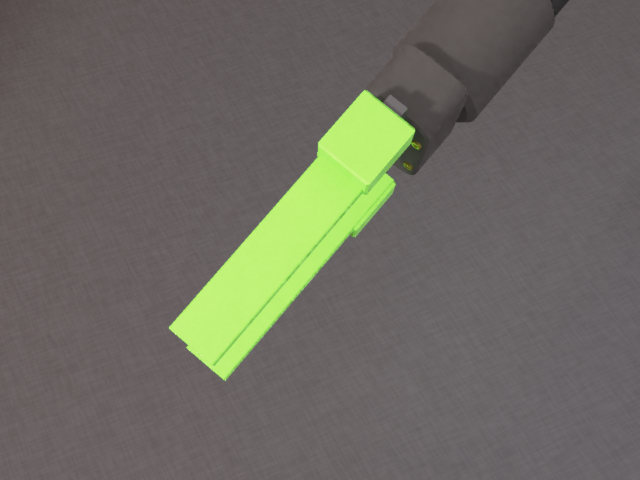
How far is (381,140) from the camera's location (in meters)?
0.43

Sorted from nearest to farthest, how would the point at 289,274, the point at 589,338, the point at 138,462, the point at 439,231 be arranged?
the point at 289,274 → the point at 138,462 → the point at 589,338 → the point at 439,231

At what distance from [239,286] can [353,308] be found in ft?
1.36

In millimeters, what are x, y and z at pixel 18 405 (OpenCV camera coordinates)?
(-215, 118, 772)

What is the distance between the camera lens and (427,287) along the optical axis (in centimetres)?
85.7

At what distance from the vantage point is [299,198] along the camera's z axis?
0.44 meters

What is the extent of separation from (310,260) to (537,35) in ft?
0.48

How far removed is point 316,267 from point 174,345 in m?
0.33

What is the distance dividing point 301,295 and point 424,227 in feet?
0.41

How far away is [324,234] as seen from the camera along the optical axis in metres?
0.44

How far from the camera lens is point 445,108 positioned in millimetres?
458

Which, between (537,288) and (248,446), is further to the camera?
(537,288)

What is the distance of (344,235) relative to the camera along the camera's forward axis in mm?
512

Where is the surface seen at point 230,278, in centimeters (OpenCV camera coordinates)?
(-3.6, 1.5, 43.3)

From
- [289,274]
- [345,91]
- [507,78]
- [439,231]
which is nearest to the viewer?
[289,274]

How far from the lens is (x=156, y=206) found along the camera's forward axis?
0.90 meters

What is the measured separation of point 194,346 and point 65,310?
426 mm

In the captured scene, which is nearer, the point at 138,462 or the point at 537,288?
the point at 138,462

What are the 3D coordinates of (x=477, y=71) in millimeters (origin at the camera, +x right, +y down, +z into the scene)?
(69, -74, 474)

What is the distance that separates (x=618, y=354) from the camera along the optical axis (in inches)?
32.47

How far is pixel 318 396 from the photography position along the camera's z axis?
2.587 ft

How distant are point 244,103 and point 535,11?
0.53m

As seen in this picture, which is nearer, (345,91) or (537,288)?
(537,288)
